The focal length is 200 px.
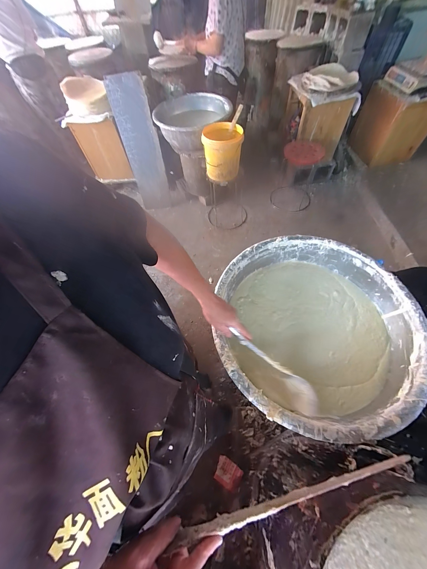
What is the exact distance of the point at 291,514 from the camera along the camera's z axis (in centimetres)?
40.8

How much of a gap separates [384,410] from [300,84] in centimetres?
222.3

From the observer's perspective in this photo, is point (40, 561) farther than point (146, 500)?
No

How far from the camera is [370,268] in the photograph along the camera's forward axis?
66.4cm

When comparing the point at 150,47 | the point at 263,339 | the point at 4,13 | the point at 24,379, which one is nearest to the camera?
the point at 24,379

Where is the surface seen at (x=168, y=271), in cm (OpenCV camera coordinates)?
(-9.3, -2.7, 41.9)

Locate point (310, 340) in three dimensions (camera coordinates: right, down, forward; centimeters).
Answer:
(30.5, 17.5, 63.8)

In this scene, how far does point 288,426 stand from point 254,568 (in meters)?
0.708

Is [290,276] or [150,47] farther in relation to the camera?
[150,47]

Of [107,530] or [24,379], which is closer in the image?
[24,379]

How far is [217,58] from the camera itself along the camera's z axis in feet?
4.608

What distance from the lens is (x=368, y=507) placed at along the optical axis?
0.990 ft

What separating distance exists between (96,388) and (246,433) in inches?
37.82

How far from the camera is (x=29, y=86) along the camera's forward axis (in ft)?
5.816

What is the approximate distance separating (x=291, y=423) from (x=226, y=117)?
5.701ft

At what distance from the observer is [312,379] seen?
589 millimetres

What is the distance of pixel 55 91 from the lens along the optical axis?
70.47 inches

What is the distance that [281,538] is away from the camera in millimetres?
393

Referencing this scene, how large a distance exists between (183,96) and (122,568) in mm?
2336

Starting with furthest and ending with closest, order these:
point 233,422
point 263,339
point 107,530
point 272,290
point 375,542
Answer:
point 233,422
point 272,290
point 263,339
point 375,542
point 107,530

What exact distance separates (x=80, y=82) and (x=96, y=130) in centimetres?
29.8

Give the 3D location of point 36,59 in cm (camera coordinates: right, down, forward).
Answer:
(-145.8, -185.3, 166.5)

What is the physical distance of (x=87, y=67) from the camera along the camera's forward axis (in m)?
1.606
